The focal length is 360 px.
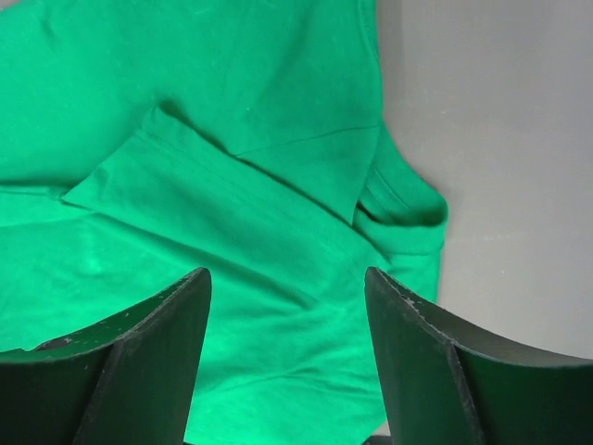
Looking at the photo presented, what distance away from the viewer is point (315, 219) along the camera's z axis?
22.2 cm

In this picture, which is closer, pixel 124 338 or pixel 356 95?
pixel 124 338

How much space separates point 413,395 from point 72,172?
239 mm

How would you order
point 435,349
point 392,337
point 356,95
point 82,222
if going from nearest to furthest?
point 435,349
point 392,337
point 356,95
point 82,222

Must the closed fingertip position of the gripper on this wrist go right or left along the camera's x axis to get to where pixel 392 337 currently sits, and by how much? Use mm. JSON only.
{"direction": "right", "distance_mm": 32}

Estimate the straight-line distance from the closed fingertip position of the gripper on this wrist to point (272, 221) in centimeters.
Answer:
8.2

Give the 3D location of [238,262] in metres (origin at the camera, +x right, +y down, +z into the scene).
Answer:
(-0.038, 0.024, 0.239)

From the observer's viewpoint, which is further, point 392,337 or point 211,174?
point 211,174

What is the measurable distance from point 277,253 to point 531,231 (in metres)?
0.15

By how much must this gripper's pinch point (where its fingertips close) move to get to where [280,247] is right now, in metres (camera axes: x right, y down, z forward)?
(-0.007, -0.006, 0.084)

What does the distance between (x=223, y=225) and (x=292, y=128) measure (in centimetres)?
7.6

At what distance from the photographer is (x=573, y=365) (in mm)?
43

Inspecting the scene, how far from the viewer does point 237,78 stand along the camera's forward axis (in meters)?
0.20

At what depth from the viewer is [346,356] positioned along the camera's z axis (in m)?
0.27

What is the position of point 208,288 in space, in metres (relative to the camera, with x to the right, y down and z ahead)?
(-0.034, 0.025, 0.142)

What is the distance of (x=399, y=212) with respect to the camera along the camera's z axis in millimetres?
215

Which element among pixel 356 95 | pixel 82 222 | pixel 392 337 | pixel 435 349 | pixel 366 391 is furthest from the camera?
pixel 366 391

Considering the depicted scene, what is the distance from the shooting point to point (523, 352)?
0.07 m

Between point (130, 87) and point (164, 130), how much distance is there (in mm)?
31

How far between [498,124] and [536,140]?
0.072 feet

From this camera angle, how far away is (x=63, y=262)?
27.4cm

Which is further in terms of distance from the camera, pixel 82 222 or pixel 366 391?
pixel 366 391

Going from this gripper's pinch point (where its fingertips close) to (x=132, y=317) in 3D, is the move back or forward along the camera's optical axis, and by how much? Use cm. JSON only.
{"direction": "back", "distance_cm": 5.8}

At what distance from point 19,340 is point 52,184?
171mm

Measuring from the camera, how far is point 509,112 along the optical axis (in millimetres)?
188

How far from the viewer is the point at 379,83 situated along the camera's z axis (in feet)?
0.58

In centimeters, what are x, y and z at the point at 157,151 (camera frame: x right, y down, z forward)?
(-8.2, -4.4, 21.3)
